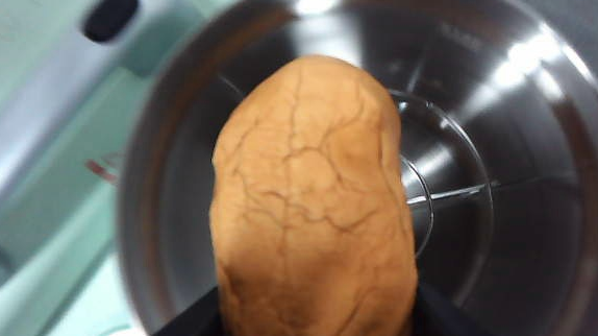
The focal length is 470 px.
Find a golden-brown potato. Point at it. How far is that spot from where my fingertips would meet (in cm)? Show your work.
Where the fingertips would meet: pixel (321, 295), depth ≈ 12.3 cm
Golden-brown potato: pixel (309, 235), depth ≈ 9.9 cm
Ahead = object depth - fingertip depth = 9.9 - 12.3 = -2.4 cm
Right of the fingertips ≈ -0.3 cm
Down from the fingertips ≈ -1.8 cm
Total distance = sqrt(ahead^2 + right^2 + down^2) = sqrt((-2.4)^2 + (-0.3)^2 + (-1.8)^2) = 3.0 cm
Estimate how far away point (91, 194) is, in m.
0.197
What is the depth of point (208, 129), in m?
0.163
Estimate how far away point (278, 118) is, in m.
0.110
